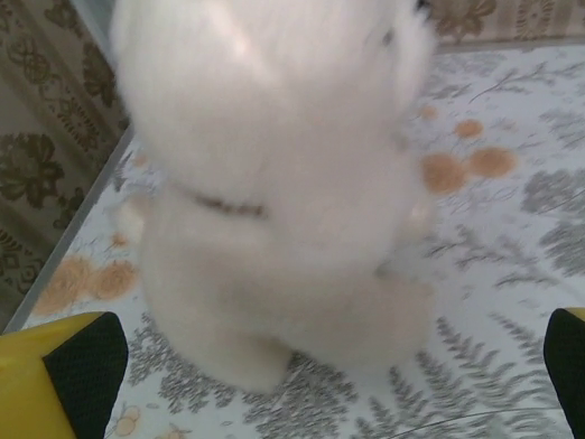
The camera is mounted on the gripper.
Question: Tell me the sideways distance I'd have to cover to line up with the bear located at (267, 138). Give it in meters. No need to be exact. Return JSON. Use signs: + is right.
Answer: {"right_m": -0.02}

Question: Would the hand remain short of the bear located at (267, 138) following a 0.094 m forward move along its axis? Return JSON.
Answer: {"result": false}

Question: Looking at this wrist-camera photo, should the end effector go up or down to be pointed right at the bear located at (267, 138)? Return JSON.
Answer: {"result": "up"}

